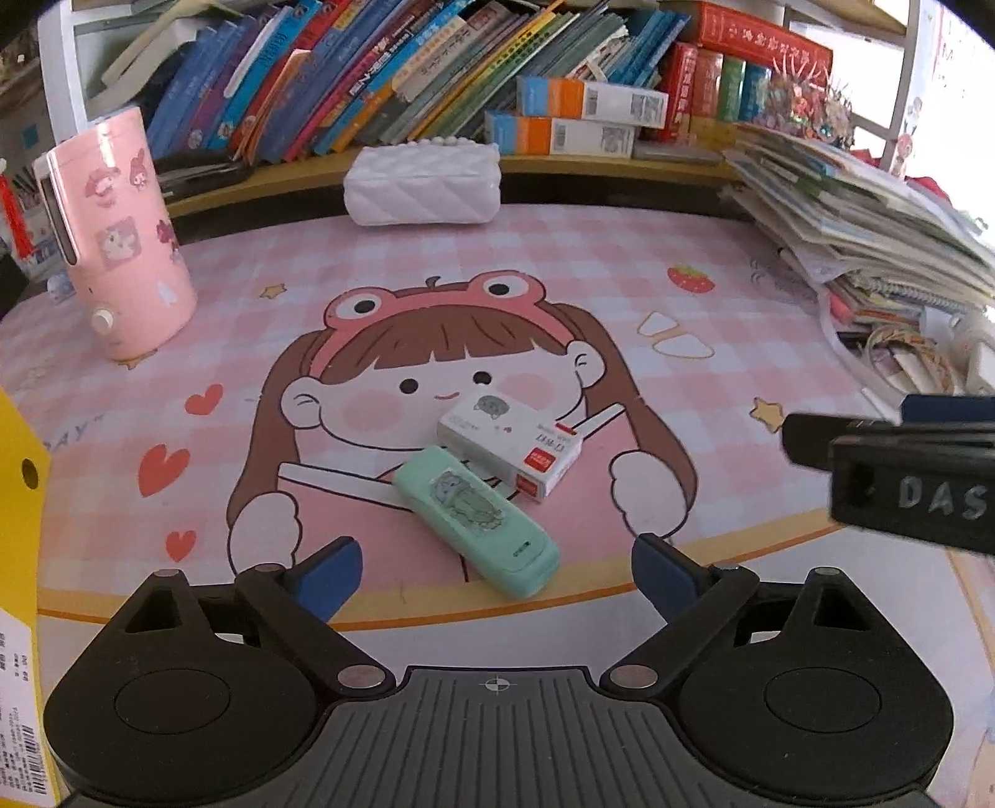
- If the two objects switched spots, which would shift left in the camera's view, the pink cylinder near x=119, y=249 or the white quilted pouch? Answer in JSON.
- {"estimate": "the white quilted pouch"}
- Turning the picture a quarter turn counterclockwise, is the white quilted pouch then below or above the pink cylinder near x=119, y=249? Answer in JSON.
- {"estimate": "above"}
